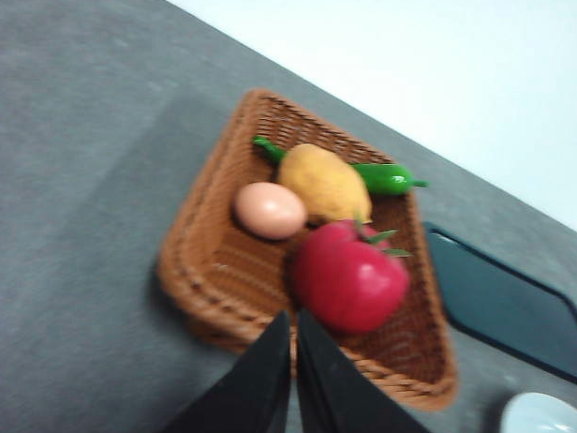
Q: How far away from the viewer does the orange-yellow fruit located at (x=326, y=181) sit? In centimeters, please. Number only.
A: 35.9
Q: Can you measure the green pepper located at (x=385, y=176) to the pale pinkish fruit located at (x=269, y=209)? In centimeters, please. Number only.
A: 14.7
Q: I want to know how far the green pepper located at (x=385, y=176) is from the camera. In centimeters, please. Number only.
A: 41.8
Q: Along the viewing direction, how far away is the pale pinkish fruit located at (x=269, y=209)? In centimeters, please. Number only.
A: 32.5
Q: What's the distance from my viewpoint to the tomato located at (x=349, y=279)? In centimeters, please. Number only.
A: 26.6
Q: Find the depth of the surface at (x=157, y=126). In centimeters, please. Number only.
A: 41.0
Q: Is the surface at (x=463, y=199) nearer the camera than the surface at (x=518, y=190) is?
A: Yes
